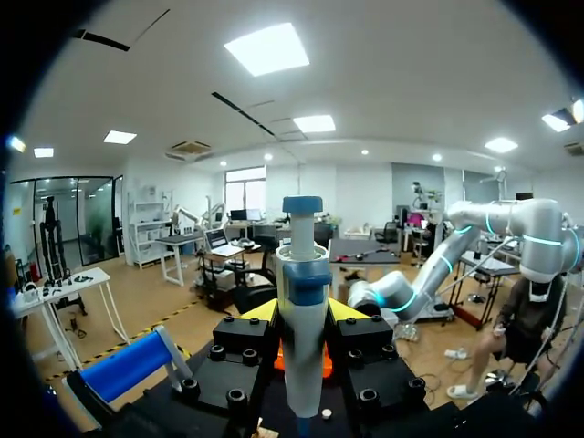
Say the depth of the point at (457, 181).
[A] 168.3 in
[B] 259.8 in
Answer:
A
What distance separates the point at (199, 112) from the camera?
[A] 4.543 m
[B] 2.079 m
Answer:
B
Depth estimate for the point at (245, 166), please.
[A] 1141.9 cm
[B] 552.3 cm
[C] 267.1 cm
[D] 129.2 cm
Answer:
B
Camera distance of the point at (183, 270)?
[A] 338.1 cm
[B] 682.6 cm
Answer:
A
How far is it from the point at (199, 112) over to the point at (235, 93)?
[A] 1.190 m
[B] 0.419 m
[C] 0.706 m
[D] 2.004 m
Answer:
C
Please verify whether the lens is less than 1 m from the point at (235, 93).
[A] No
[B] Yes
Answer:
A
